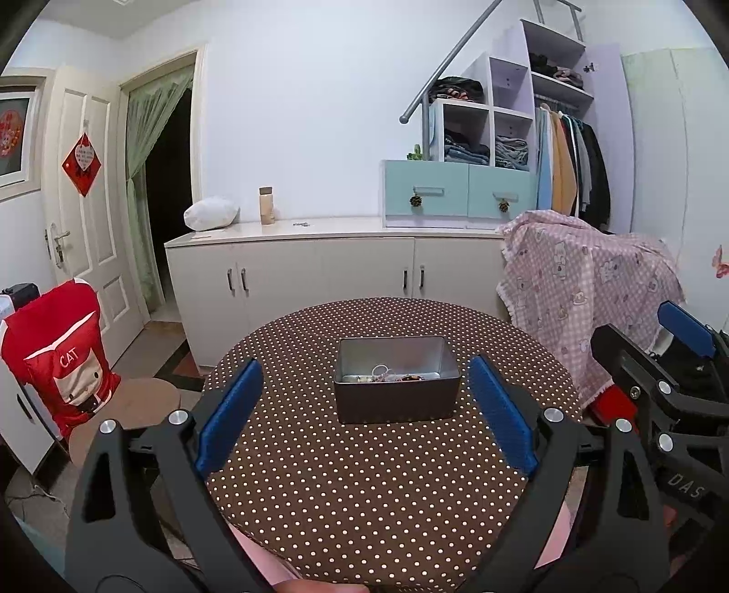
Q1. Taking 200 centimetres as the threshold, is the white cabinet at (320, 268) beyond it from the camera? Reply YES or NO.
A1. NO

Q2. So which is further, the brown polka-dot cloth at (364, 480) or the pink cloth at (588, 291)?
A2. the pink cloth

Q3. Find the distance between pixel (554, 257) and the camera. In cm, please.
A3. Somewhere near 84.9 centimetres.

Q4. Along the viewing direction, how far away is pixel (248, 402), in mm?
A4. Close to 98 millimetres.

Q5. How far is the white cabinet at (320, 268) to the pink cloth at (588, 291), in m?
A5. Around 0.986 metres.

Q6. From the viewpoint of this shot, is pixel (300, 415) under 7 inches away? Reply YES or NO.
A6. NO

